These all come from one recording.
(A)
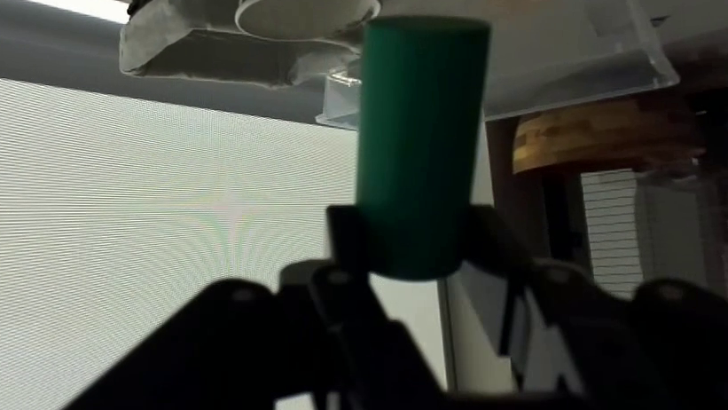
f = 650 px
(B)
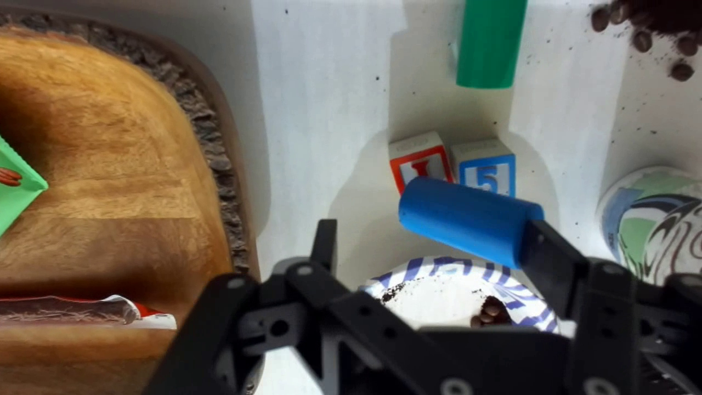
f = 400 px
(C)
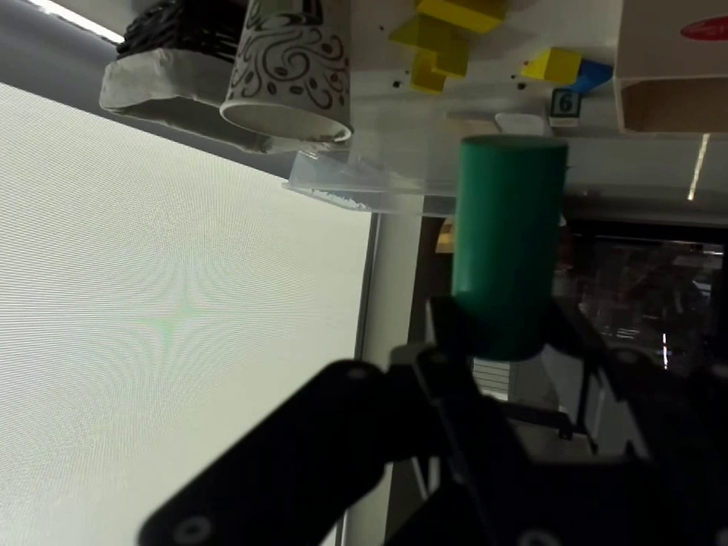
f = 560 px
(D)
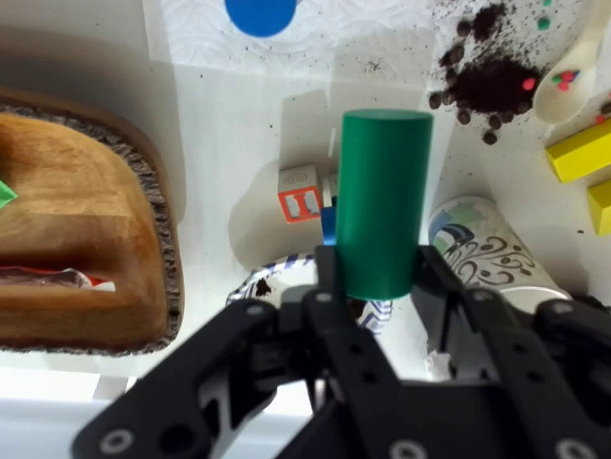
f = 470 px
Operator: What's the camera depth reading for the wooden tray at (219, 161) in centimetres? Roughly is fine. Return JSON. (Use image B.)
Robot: {"answer_cm": 19}
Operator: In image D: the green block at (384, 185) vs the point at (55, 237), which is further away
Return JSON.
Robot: {"answer": "point at (55, 237)"}
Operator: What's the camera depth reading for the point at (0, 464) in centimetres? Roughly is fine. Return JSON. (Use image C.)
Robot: {"answer_cm": 63}
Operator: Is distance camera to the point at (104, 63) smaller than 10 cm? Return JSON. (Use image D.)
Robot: {"answer": false}
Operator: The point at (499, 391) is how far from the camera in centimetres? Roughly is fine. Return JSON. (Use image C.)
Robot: {"answer_cm": 141}
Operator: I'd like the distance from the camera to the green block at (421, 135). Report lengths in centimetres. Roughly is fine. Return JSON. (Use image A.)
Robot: {"answer_cm": 14}
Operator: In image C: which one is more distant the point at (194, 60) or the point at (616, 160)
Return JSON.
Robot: {"answer": "point at (616, 160)"}
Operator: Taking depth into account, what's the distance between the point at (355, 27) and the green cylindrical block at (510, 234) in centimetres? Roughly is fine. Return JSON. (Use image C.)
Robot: {"answer_cm": 39}
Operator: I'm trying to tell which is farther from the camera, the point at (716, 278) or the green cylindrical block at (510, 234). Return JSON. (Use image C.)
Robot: {"answer": "point at (716, 278)"}
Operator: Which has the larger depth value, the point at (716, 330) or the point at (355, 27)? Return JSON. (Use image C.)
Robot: {"answer": "point at (716, 330)"}
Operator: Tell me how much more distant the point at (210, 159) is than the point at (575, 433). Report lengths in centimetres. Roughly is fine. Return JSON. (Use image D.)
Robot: {"answer_cm": 28}
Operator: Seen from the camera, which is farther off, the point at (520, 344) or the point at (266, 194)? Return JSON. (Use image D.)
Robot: {"answer": "point at (266, 194)"}
